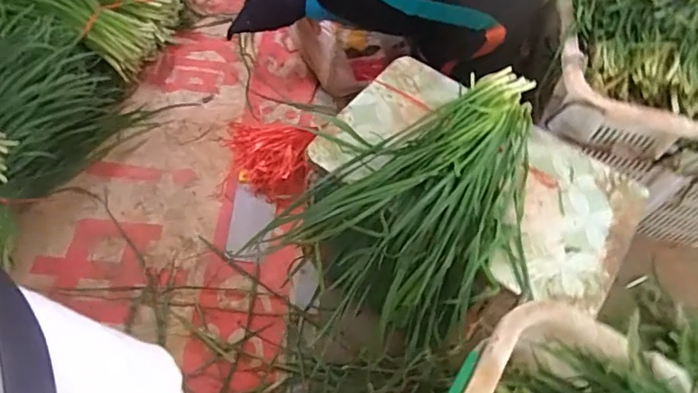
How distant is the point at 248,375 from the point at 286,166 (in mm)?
413

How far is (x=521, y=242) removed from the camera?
74.2 cm

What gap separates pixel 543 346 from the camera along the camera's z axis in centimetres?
62.0

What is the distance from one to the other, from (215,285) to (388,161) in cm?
43.0

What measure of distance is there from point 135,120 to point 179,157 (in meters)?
0.151

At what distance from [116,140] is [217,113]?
0.750 ft

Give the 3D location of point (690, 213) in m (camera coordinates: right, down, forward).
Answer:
(0.658, 0.034, 1.003)

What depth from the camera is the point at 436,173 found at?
2.449 ft

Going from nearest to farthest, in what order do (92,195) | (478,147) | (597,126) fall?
(478,147)
(597,126)
(92,195)

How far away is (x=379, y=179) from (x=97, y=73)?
2.433ft

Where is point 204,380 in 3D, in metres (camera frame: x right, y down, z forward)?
(-0.244, 0.312, 0.880)

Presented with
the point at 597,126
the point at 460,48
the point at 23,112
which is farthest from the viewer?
the point at 460,48

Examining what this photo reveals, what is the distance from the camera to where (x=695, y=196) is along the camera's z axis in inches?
37.63

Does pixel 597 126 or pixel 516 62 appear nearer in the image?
pixel 597 126

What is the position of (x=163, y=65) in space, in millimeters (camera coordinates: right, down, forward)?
(-457, -324, 1286)

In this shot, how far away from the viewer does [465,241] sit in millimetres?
716

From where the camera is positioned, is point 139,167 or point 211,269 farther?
point 139,167

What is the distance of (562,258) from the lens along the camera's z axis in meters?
0.739

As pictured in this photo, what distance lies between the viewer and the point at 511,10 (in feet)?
3.710

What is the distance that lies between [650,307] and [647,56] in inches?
19.22

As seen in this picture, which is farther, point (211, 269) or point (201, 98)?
point (201, 98)

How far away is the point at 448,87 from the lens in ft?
3.014

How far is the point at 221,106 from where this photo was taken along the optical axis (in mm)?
1238
